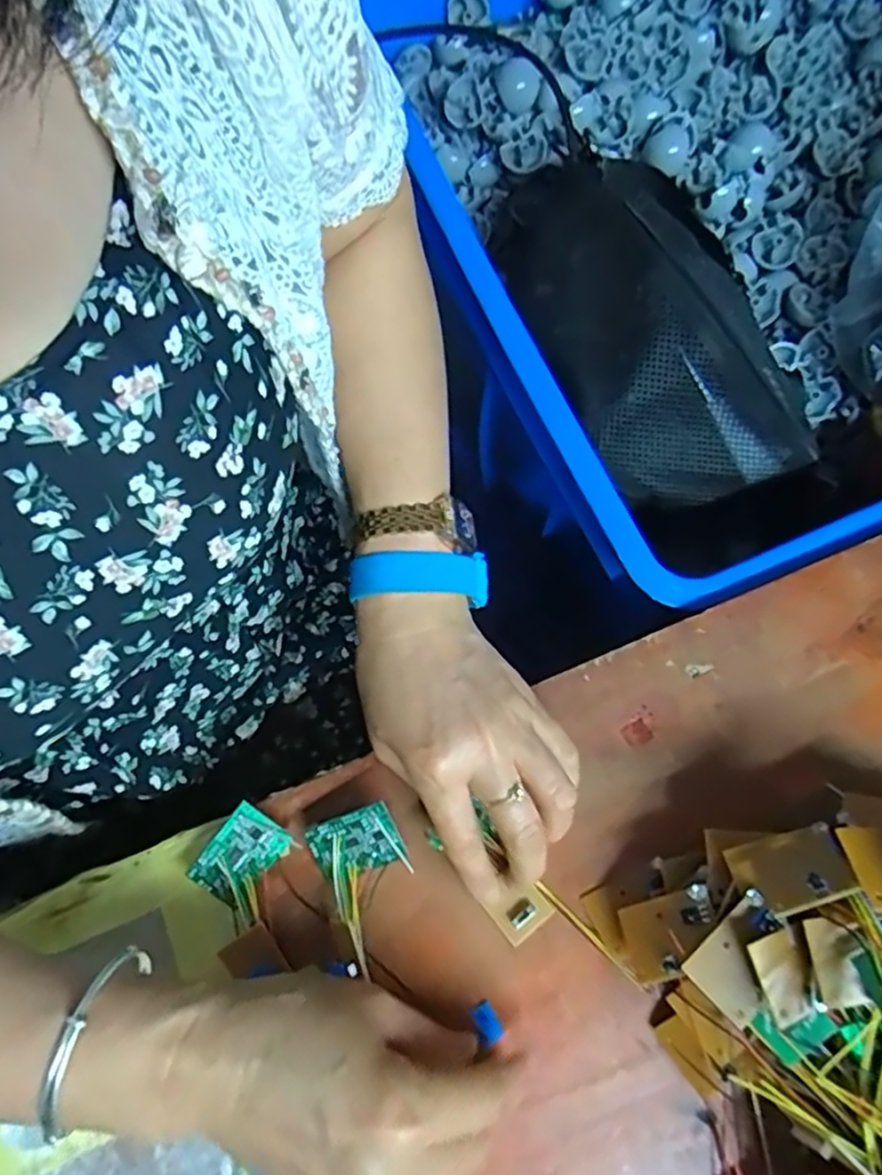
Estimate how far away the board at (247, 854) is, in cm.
33.0
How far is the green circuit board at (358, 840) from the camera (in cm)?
32.9
